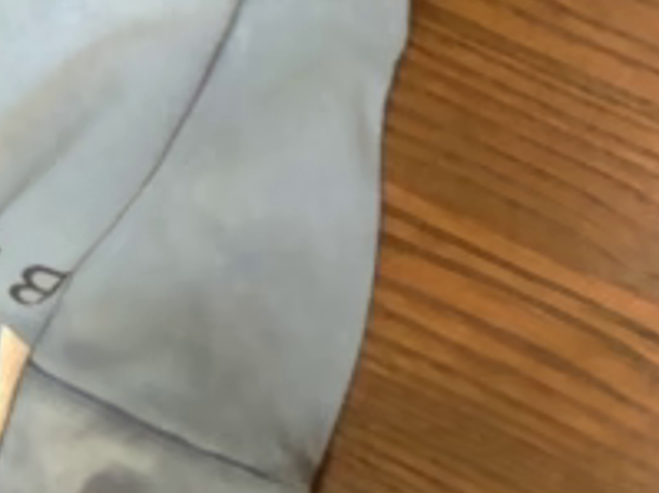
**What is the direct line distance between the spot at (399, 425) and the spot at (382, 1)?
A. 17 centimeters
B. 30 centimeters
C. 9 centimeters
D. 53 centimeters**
C

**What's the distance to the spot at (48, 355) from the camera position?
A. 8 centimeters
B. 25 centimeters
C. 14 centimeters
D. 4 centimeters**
B

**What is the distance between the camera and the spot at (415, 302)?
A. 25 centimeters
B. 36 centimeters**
A

